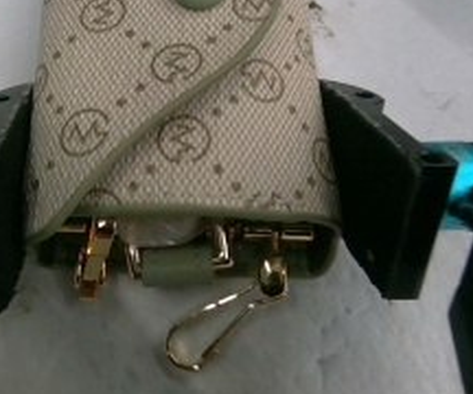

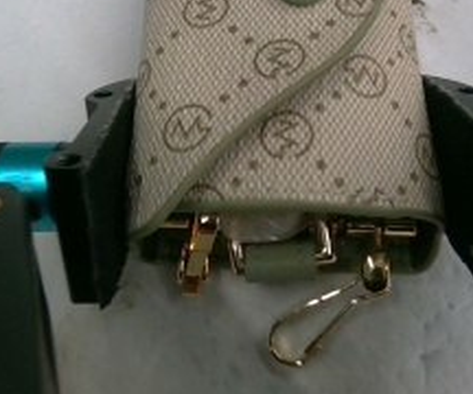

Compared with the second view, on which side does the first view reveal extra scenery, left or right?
right
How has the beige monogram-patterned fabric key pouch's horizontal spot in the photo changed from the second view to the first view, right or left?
left
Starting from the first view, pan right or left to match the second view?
left
